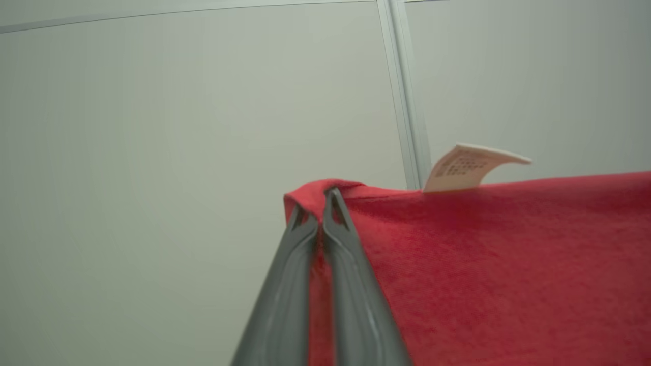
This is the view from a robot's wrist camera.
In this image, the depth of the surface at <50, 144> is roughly 20.0 in.
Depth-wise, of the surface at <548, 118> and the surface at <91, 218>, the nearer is the surface at <91, 218>.
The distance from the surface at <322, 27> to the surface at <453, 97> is 14.0 in.
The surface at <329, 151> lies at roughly 21.9 in from the camera.
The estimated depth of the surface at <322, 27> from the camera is 23.1 in.
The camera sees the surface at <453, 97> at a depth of 23.3 in.
